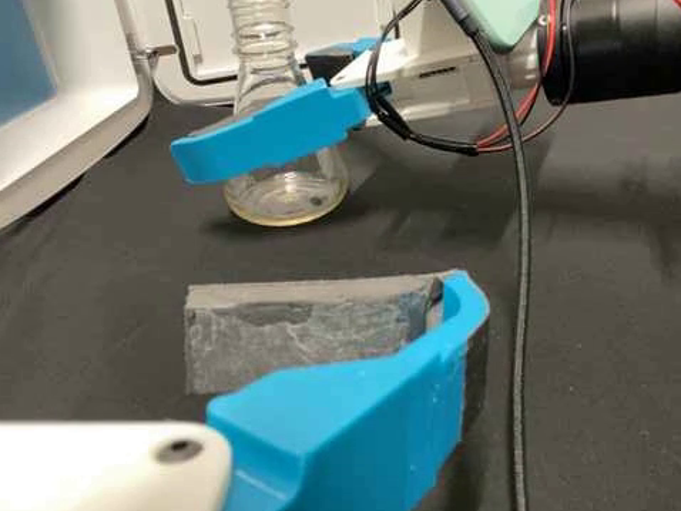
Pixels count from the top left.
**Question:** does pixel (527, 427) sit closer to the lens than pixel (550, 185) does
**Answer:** yes

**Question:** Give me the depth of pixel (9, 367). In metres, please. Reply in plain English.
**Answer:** It's about 0.311 metres away.

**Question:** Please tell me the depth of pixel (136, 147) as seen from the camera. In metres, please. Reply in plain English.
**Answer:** Depth: 0.545 metres.

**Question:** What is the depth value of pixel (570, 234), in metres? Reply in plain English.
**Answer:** Somewhere near 0.353 metres.

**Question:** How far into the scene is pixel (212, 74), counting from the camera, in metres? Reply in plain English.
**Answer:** Its depth is about 0.610 metres.

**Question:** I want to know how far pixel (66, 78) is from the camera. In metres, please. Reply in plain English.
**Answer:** Roughly 0.604 metres from the viewpoint.

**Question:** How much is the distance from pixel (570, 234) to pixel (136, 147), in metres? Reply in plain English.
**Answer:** It comes to 0.366 metres.

